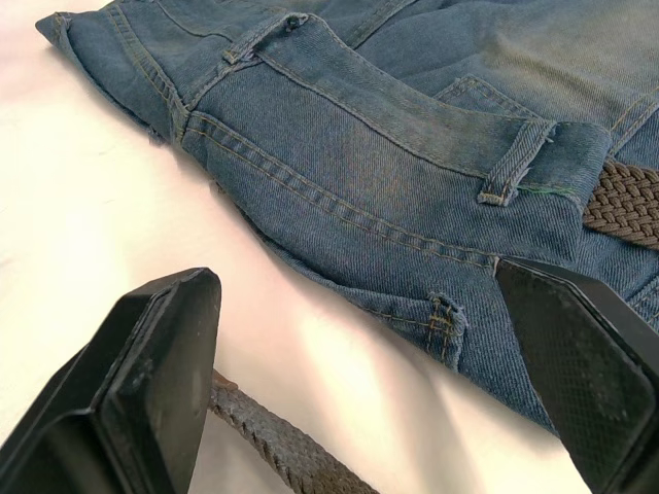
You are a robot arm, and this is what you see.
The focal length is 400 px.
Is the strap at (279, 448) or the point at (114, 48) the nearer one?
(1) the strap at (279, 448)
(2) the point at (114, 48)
1

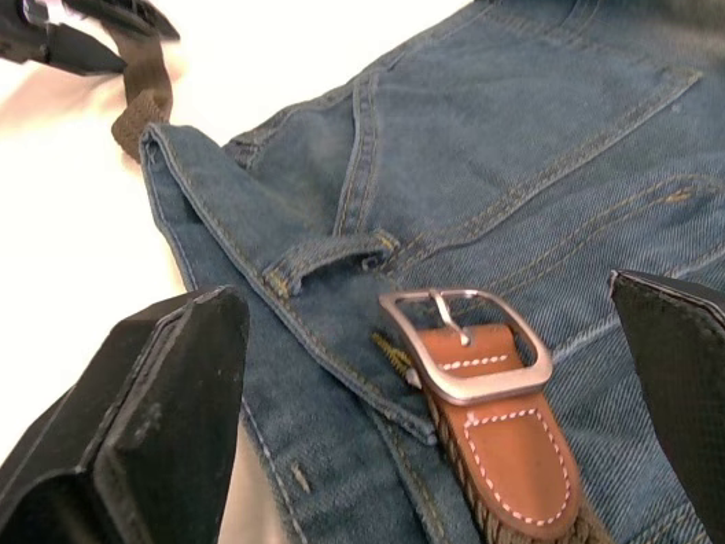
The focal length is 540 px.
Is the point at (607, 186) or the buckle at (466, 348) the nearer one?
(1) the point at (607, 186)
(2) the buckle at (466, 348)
2

